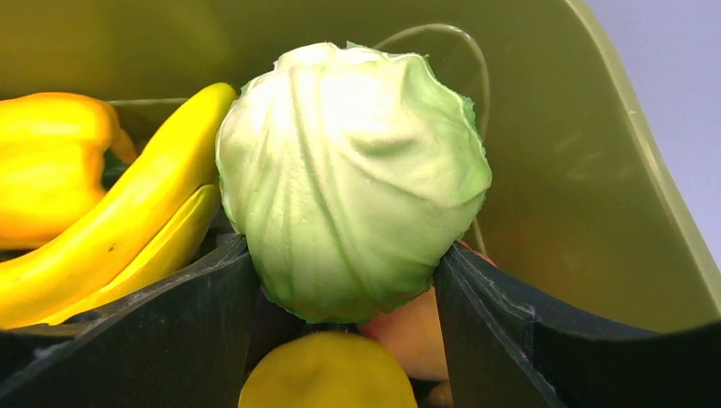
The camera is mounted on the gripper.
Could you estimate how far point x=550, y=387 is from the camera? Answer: 0.064 m
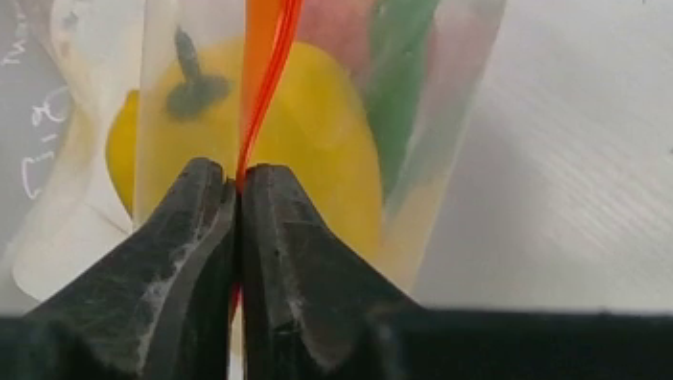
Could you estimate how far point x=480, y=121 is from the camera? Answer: 0.378 m
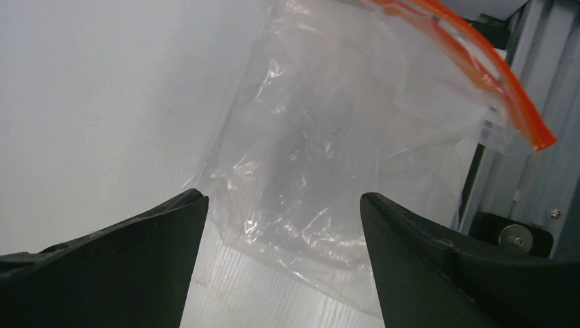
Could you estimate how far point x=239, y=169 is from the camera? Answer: 0.286 m
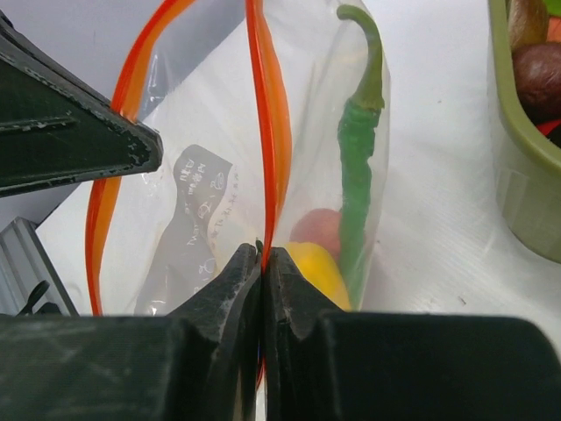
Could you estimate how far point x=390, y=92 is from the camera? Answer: 0.452 m
